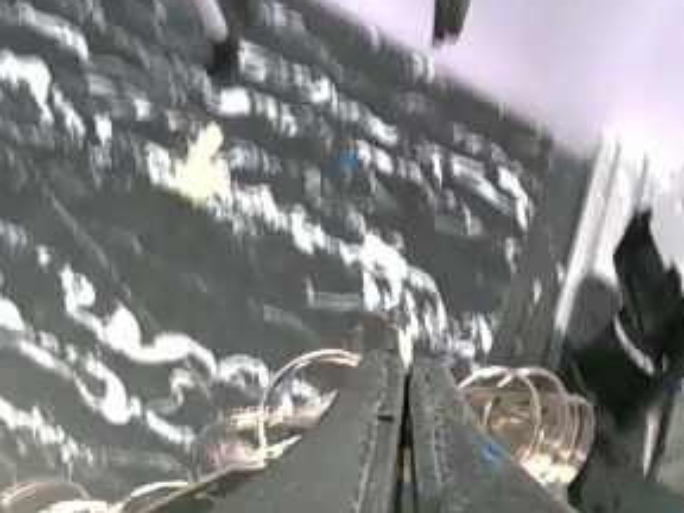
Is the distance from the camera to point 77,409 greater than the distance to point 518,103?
No
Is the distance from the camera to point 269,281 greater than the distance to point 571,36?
No
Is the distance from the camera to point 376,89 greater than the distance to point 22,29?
Yes
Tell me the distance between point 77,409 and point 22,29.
Somewhere around 11.5 inches.
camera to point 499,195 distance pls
I'd estimate 28.4 inches.
